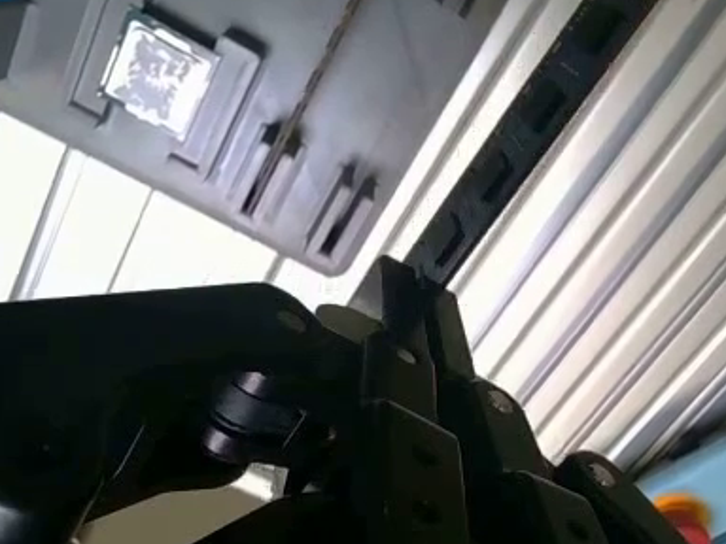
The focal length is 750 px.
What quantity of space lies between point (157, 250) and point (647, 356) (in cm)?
23.7

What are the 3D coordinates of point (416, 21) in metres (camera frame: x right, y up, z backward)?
(0.021, 0.095, -0.292)

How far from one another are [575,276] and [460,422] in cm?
24.3

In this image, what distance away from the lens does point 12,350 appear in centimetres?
8.1

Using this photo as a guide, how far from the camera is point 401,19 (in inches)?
11.51

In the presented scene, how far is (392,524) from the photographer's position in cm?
7.4

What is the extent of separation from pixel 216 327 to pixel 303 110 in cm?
21.4

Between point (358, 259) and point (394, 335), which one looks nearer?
point (394, 335)

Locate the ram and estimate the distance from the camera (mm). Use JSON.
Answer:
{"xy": [534, 106], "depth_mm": 142}

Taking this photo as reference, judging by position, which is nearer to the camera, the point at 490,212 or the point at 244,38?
the point at 490,212

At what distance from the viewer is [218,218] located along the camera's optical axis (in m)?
0.33

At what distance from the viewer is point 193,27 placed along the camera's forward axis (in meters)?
0.29

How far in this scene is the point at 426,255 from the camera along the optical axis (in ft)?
0.52

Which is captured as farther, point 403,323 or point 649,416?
point 649,416

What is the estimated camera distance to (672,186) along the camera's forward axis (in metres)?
0.32

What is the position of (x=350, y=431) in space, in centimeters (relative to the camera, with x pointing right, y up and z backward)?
(-0.2, -2.2, -9.9)

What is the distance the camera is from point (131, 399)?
0.09 meters

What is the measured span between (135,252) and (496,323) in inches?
6.71
